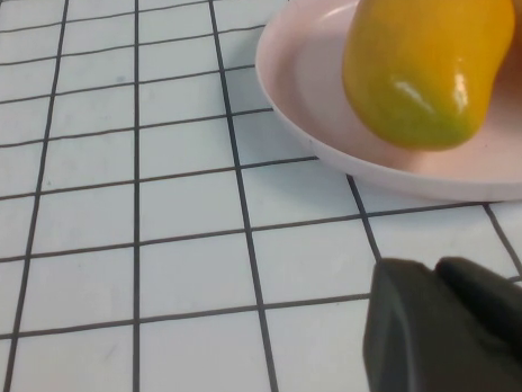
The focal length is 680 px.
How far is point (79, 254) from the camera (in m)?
0.289
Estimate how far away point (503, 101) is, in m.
0.311
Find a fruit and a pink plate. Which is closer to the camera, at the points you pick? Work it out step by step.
Fruit: pixel (430, 35), depth ≈ 26.5 cm
Pink plate: pixel (303, 41), depth ≈ 36.8 cm
Comparison: 26.5 < 36.8
Closer: fruit
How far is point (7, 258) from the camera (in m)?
0.295
